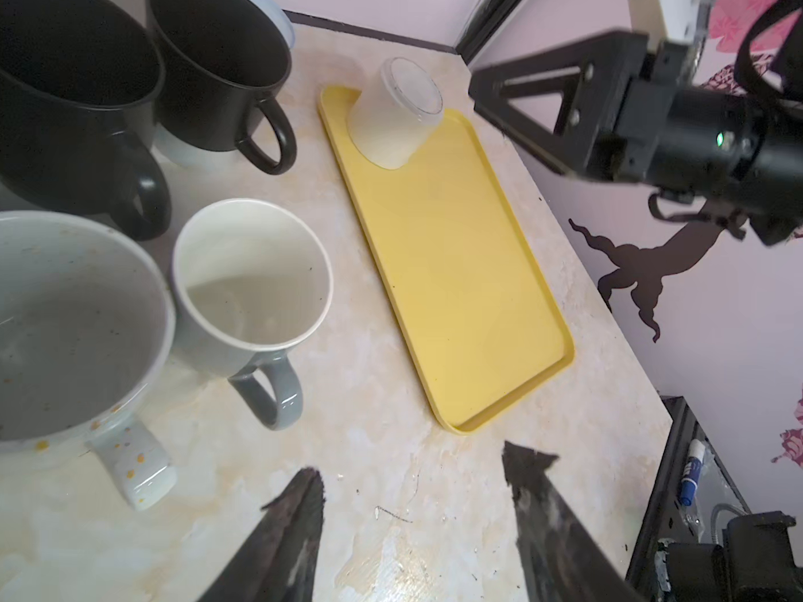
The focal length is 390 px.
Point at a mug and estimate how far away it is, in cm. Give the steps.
Location: (397, 115)
Edge pixels: (363, 155), (427, 72)
Span in pixels = sqrt((427 - 363)^2 + (155 - 72)^2) = 105 px
True span: about 11.0 cm
Distance from the camera = focal length * true span / span in pixels = 390 * 11.0 / 105 = 40.9 cm
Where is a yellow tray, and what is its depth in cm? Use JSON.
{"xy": [458, 276], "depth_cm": 45.3}
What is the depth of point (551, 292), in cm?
54.0
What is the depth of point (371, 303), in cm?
36.5
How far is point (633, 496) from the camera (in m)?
0.49
